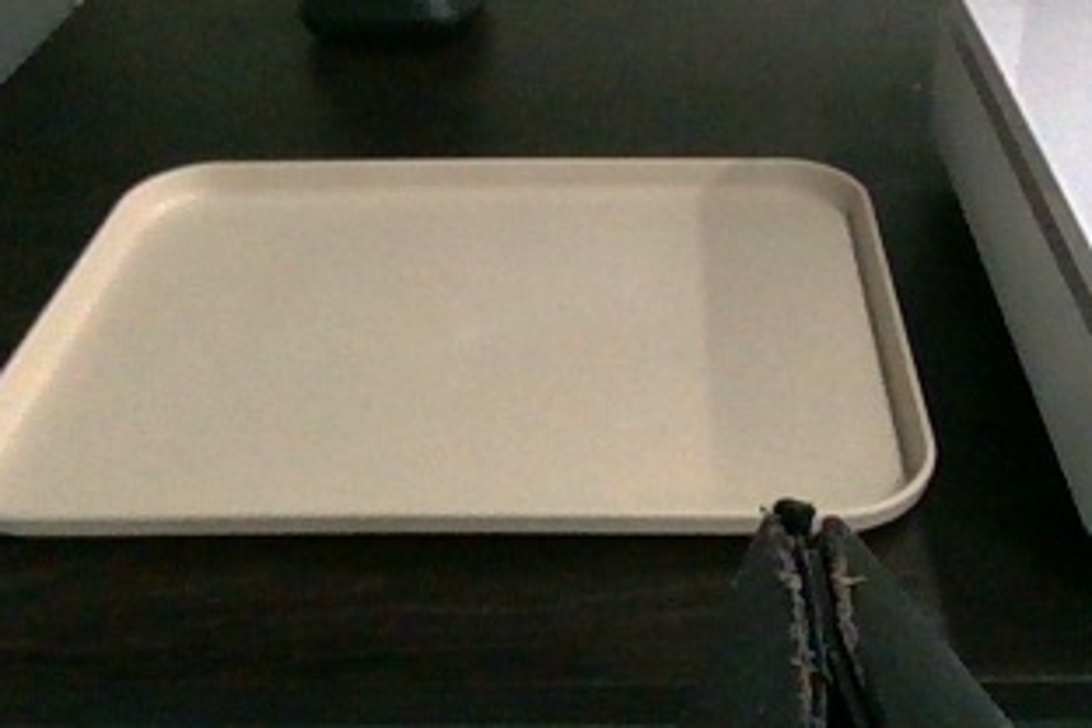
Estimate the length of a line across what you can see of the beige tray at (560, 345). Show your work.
Actual span ≈ 30.2 cm
Endpoints: (18, 349), (903, 344)
Apparent span = √((903 - 18)² + (349 - 344)²) = 885 px
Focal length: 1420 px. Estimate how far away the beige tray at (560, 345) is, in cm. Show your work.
Distance from the camera = focal length · actual span / apparent span = 1420 · 30.2 / 885 = 48.5 cm
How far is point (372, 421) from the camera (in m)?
0.465
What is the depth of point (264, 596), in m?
0.401
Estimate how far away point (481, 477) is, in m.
0.440
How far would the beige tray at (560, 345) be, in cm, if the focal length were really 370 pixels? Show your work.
Distance from the camera = focal length · actual span / apparent span = 370 · 30.2 / 885 = 12.6 cm
